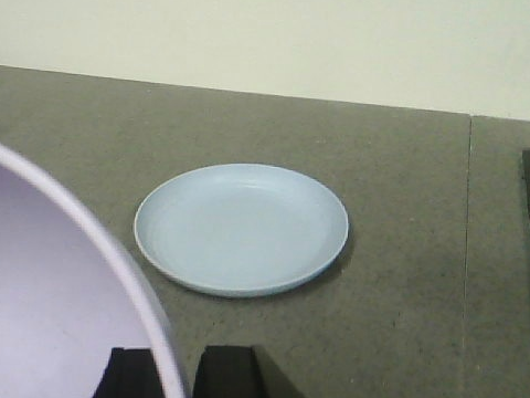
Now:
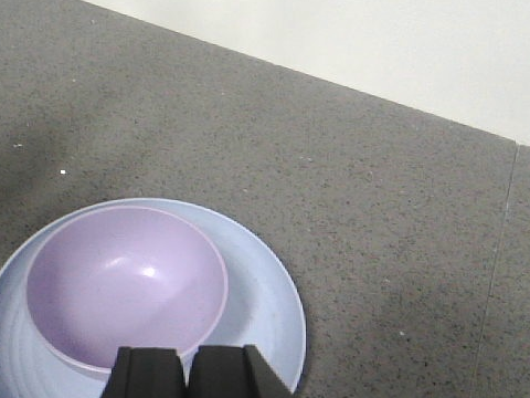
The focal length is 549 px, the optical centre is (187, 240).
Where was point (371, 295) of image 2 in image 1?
[387, 203]
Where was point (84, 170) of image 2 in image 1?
[171, 168]
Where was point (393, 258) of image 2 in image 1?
[397, 183]
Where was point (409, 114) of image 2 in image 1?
[389, 110]
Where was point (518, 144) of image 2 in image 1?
[471, 115]
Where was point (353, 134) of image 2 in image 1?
[353, 125]
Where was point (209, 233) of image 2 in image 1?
[268, 181]
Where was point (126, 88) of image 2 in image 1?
[185, 124]
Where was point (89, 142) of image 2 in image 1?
[170, 153]
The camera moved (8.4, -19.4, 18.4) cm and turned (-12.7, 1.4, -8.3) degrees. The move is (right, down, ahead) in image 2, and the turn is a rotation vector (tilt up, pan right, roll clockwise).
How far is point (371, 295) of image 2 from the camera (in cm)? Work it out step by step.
Match in image 1: (387, 203)
Lens distortion: small
Corrected for the turn = (387, 203) rotated by (12.7, -1.4, 8.3) degrees = (391, 108)
Shift in y = 108 - 295 = -187 px
Pixels from centre = 108 - 240 = -132 px
Depth = (focal length × move down - pixels from centre × move ahead) / shift = (549 × (-19.4) - (-132) × 18.4) / (-187) = (-10650.6 - (-2428.8)) / (-187) = -8221.8 / (-187) = 44.0 cm
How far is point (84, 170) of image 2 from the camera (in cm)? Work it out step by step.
Match in image 1: (171, 168)
Lens distortion: small
Corrected for the turn = (171, 168) rotated by (12.7, -1.4, 8.3) degrees = (177, 36)
Shift in y = 36 - 170 = -134 px
Pixels from centre = 36 - 240 = -204 px
Depth = (focal length × move down - pixels from centre × move ahead) / shift = (549 × (-19.4) - (-204) × 18.4) / (-134) = (-10650.6 - (-3753.6)) / (-134) = -6897 / (-134) = 51.5 cm
